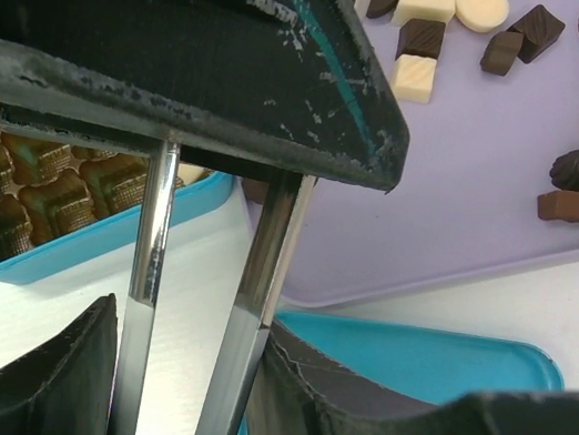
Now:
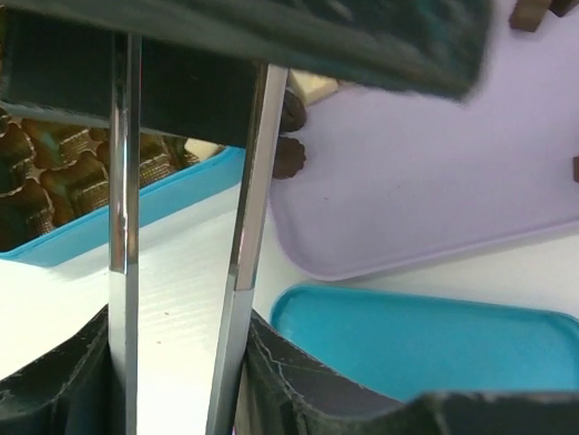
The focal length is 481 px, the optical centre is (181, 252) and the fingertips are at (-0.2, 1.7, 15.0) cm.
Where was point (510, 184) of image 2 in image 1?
[480, 219]
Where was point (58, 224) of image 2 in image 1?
[36, 242]
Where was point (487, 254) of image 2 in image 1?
[459, 285]
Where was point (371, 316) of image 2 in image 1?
[347, 343]
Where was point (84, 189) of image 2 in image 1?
[63, 206]
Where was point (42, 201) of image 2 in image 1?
[18, 217]
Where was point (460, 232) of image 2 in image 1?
[434, 263]
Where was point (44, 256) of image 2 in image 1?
[20, 274]
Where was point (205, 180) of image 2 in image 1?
[188, 204]
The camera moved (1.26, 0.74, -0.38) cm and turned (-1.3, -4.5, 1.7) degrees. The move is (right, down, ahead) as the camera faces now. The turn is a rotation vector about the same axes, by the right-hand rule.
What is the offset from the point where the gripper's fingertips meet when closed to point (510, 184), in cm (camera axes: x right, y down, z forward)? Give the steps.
Same point in image 1: (480, 219)
Lens distortion: small
Corrected for the turn = (480, 219) rotated by (1.3, 4.5, -1.7) degrees = (535, 196)
Disparity in x = 535 - 510 = 25 px
Pixels from centre = 535 - 181 = 354 px
Depth = (focal length × move right - pixels from centre × move ahead) / disparity = (481 × 1.26 - 354 × (-0.38)) / 25 = (606.06 - (-134.52)) / 25 = 740.58 / 25 = 29.6 cm
Right of the camera ≈ 20.5 cm
Down from the camera ≈ -4.2 cm
Offset = (right, down, depth) - fingertips = (20.5, -4.2, 29.6) - (-0.2, 1.7, 15.0) = (20.7, -5.9, 14.6) cm
Between the fingers? no
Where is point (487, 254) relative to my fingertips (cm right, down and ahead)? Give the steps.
Same point in image 1: (459, 285)
Lens distortion: small
Corrected for the turn = (459, 285) rotated by (1.3, 4.5, -1.7) degrees = (512, 266)
Disparity in x = 512 - 487 = 25 px
Pixels from centre = 512 - 181 = 331 px
Depth = (focal length × move right - pixels from centre × move ahead) / disparity = (481 × 1.26 - 331 × (-0.38)) / 25 = (606.06 - (-125.78)) / 25 = 731.84 / 25 = 29.3 cm
Right of the camera ≈ 18.8 cm
Down from the camera ≈ 0.1 cm
Offset = (right, down, depth) - fingertips = (18.8, 0.1, 29.3) - (-0.2, 1.7, 15.0) = (19.0, -1.6, 14.3) cm
Between the fingers? no
